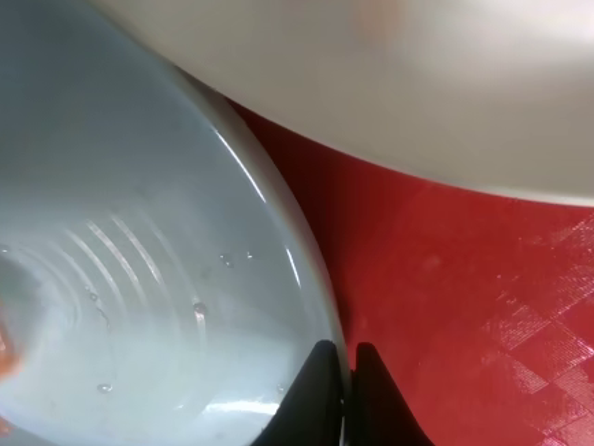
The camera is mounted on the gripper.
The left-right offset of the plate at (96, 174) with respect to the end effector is 2.2 inches to the left.
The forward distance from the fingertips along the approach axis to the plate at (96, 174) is 0.9 inches.
